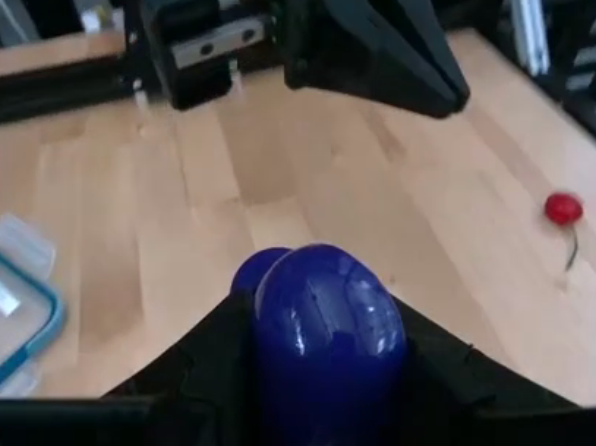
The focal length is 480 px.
Let me know the depth of the spot at pixel (340, 100). In cm, please. Digits only. 51.3
Quick one: depth of the spot at pixel (129, 306), in cm? Digits only. 34.9
the depth at the spot at pixel (204, 152), in cm? Digits only. 46.4
Report the depth value at the spot at pixel (87, 51). In cm, please. Digits only. 58.9
Which is the more distant of the spot at pixel (299, 98) and the spot at pixel (144, 342)? spot at pixel (299, 98)
how far between the spot at pixel (204, 152) and the spot at pixel (340, 100)
In cm, please. Digits only. 15.9
How far off is the spot at pixel (13, 334) from whoever took this picture, in cm? Digits only. 32.8
